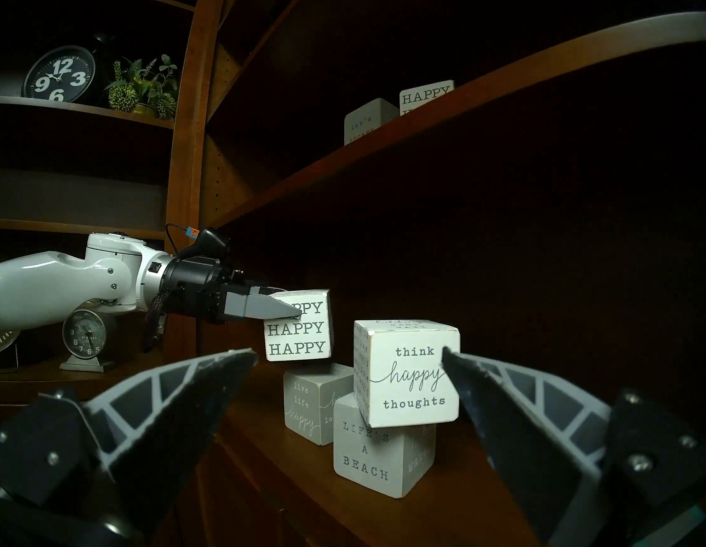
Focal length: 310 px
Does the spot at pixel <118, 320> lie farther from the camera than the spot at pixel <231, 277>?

Yes

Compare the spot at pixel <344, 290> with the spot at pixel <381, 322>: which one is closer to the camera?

spot at pixel <381, 322>

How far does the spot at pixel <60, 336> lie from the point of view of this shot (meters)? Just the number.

0.672

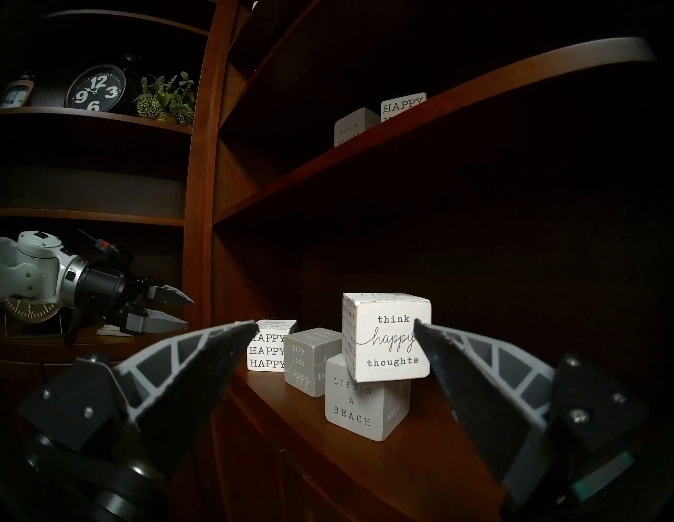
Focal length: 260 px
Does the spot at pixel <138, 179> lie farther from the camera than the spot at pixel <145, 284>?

Yes

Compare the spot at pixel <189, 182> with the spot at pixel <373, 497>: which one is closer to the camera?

spot at pixel <373, 497>

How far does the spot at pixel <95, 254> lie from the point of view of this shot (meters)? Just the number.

0.706

